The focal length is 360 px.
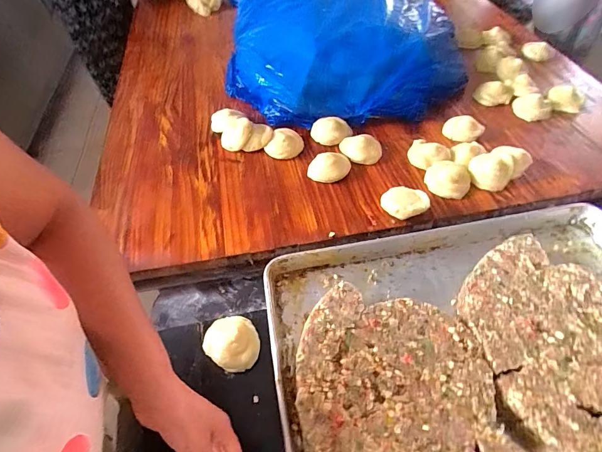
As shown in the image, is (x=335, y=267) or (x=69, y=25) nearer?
(x=335, y=267)

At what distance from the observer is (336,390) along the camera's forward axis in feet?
1.49

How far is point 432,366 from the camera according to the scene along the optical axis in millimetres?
474

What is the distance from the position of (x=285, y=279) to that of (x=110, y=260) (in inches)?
12.46

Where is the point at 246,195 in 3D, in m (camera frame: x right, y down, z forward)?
(-0.107, -0.059, 0.705)

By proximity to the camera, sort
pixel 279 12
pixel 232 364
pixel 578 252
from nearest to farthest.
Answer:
1. pixel 232 364
2. pixel 578 252
3. pixel 279 12

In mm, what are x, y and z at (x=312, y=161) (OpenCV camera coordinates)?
(24, -133, 738)

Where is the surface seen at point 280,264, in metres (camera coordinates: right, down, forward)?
(-0.034, 0.065, 0.600)

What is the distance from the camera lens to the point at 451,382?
1.514ft

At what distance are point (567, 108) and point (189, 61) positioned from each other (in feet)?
3.31

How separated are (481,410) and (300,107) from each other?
0.67 metres

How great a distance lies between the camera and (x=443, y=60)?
2.782 ft

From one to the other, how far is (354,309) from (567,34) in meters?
1.50

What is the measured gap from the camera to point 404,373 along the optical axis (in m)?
0.47

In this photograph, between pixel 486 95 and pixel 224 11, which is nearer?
pixel 486 95

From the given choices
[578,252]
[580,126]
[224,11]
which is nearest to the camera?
[578,252]

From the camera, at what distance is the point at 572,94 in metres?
0.87

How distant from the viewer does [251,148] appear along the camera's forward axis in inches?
31.02

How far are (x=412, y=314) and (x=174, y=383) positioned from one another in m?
0.33

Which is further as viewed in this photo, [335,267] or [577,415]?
[335,267]

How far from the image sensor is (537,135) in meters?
0.81

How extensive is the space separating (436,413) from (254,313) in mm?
301

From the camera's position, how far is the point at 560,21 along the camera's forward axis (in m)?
1.31
